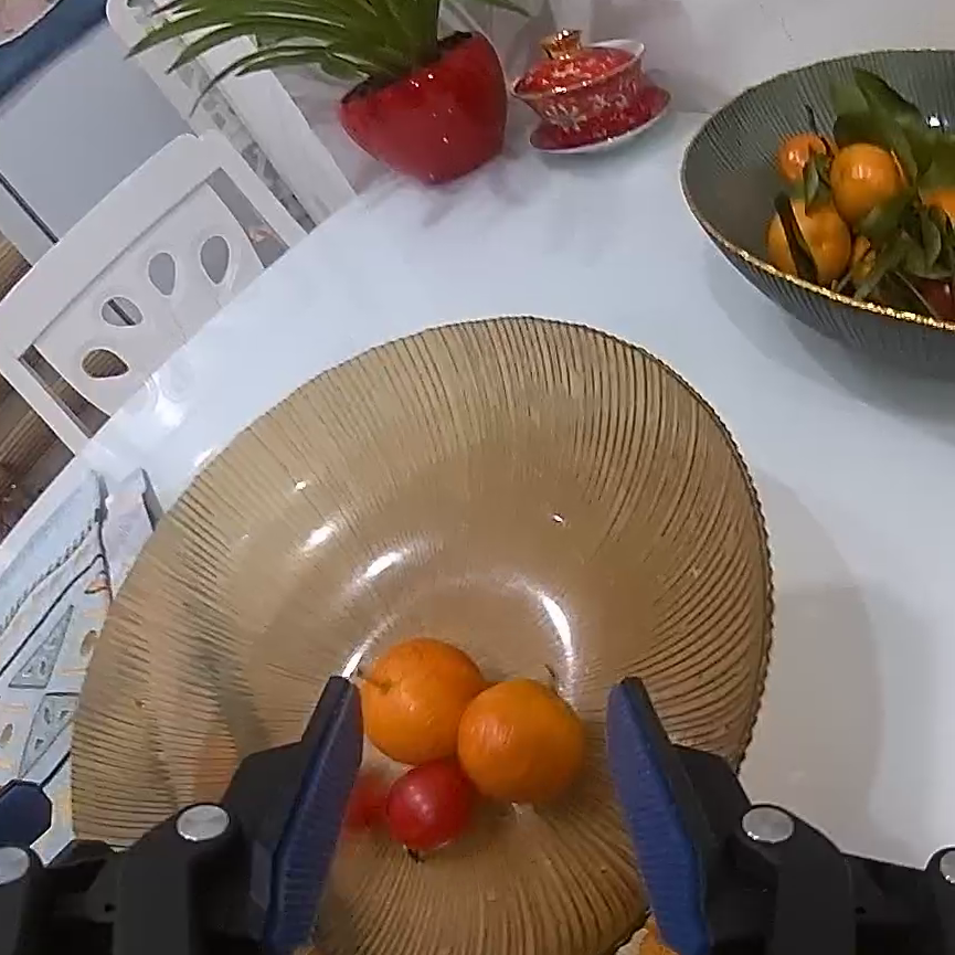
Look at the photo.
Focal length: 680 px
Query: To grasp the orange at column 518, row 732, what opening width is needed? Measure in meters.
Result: 0.038
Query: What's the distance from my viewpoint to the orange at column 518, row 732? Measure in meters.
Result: 0.192
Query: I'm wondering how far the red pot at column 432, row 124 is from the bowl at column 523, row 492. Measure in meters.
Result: 0.401
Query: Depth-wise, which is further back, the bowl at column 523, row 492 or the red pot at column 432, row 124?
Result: red pot
